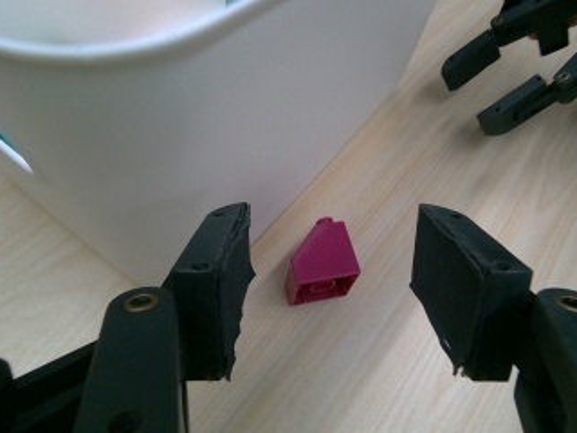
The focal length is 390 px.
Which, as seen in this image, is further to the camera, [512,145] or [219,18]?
[512,145]

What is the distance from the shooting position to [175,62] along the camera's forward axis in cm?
8.0

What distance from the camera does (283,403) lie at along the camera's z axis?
0.180 metres

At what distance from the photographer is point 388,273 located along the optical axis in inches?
8.62

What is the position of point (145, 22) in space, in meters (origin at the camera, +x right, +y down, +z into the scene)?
(-0.101, -0.137, 0.278)

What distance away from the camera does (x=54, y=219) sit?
0.219m

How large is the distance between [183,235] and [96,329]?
85 millimetres

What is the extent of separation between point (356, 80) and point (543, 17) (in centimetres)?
15.3

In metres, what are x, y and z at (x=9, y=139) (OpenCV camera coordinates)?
(-0.079, -0.022, 0.113)

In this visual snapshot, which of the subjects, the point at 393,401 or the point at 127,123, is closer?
the point at 127,123

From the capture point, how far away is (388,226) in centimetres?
23.6

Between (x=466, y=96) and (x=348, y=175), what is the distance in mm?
135

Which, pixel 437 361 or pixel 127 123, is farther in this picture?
pixel 437 361

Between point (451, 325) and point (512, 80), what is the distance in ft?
1.050

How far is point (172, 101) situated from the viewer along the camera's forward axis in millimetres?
89

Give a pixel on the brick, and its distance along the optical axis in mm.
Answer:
(325, 264), 184 mm

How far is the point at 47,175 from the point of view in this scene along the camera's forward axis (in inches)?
4.64

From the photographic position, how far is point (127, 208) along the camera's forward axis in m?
0.123

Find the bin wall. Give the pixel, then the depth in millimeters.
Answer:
(145, 136), 94 millimeters
